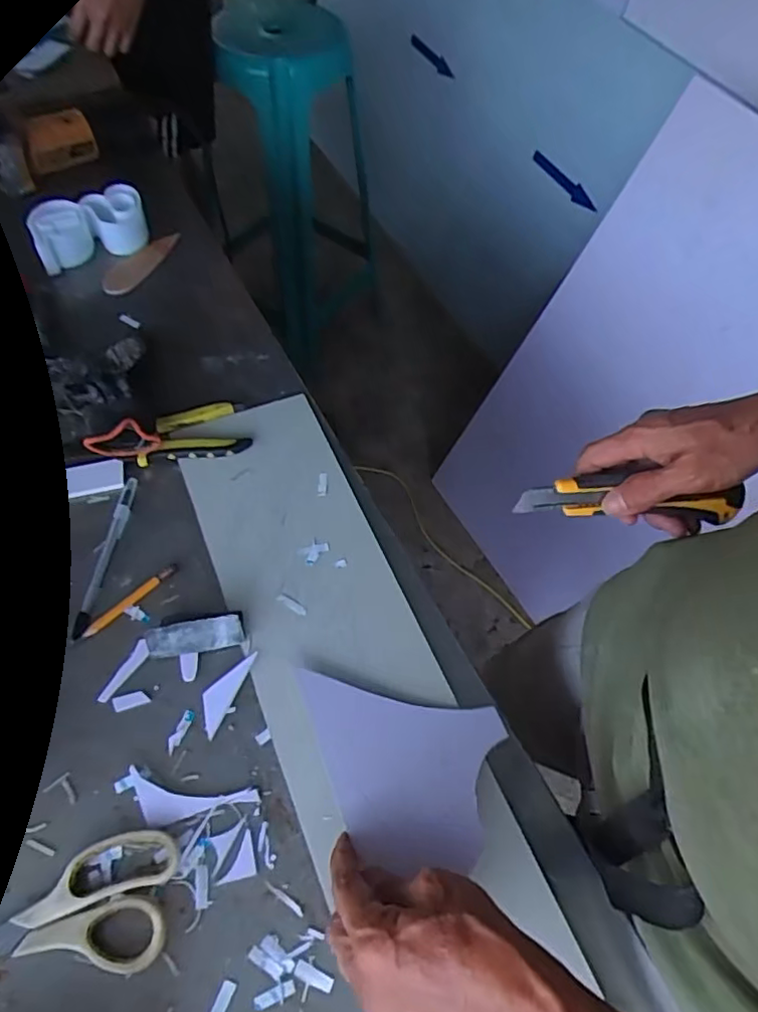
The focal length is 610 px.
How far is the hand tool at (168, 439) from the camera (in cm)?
56.6
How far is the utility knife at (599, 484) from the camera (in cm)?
45.0
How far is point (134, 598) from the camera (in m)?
0.500
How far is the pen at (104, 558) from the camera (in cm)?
52.1
